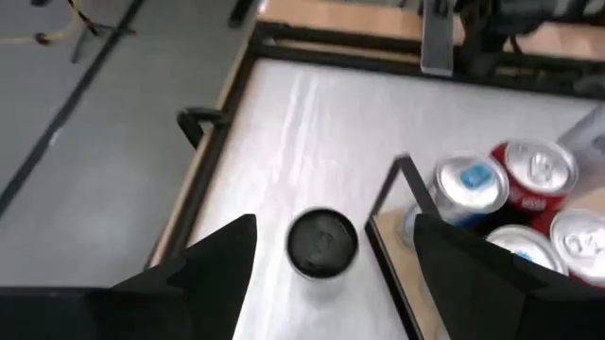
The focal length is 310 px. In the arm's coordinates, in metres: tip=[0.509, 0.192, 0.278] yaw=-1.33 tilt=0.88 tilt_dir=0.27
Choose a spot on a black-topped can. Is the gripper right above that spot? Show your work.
Black-topped can: pixel (322, 246)
Spot straight below the gripper: (324, 311)
Error right in the picture ≈ -0.003 m
Error up in the picture ≈ 0.027 m
Picture right, in the arm's axes = (cos(yaw), sin(yaw)) = (cos(-1.33), sin(-1.33)) = (0.238, -0.971)
Picture up, in the arm's axes = (-sin(yaw), cos(yaw)) = (0.971, 0.238)
Move = error right × picture right + error up × picture up = -0.003 × (0.238, -0.971) + 0.027 × (0.971, 0.238) = (0.026, 0.009) m
Target = tip + move = (0.509, 0.192) + (0.026, 0.009) = (0.535, 0.201) m
Distance to move = √(0.026² + 0.009²) = 0.028 m
Lined up (within 0.02 m)? 0.028 ≥ 0.02, so no
